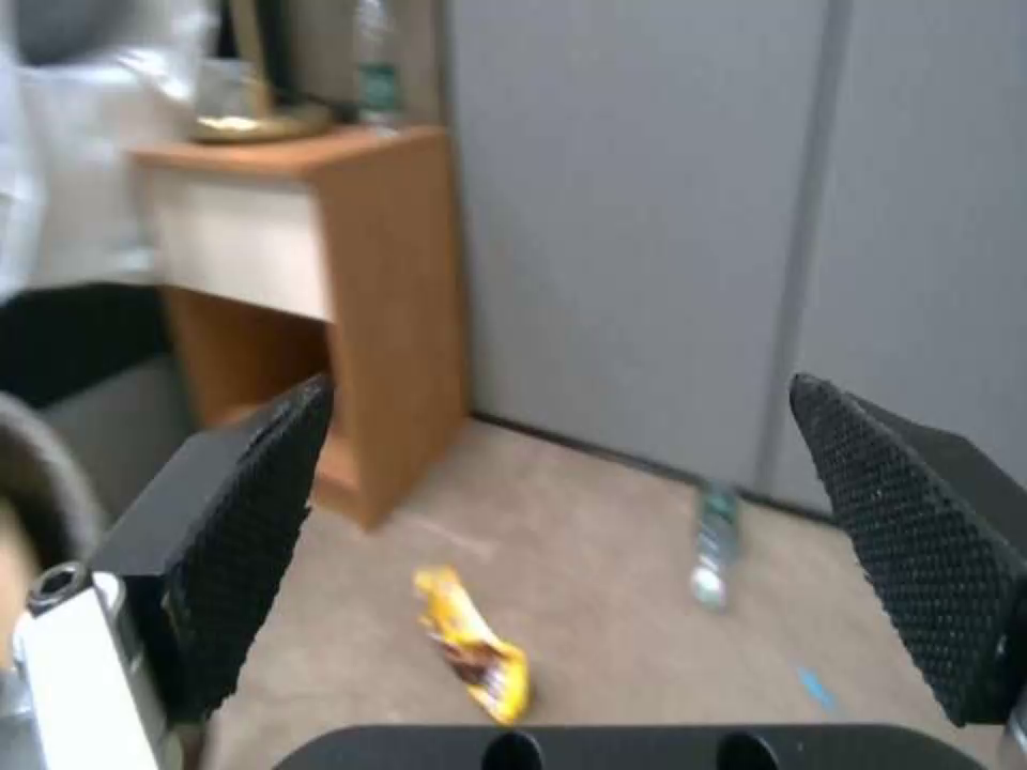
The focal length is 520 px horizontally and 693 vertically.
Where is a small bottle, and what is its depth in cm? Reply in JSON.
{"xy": [715, 540], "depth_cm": 75.3}
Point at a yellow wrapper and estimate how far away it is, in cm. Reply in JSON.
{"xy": [471, 643], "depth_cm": 64.4}
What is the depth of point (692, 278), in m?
0.79
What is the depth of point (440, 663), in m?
0.65
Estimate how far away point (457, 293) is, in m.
0.98
